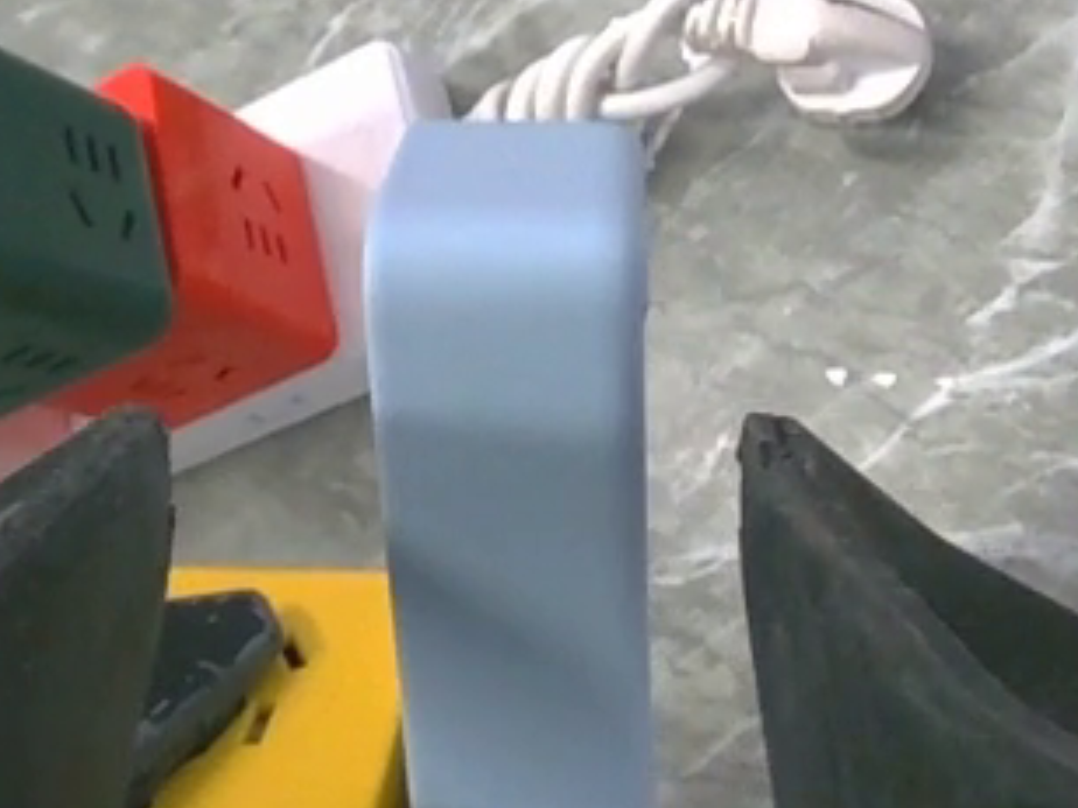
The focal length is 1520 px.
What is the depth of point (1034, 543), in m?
0.310
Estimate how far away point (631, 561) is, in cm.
15.6
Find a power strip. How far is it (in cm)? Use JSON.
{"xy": [341, 117], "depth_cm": 38.2}
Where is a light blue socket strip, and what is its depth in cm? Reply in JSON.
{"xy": [505, 239], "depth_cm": 14.2}
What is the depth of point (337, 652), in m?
0.196
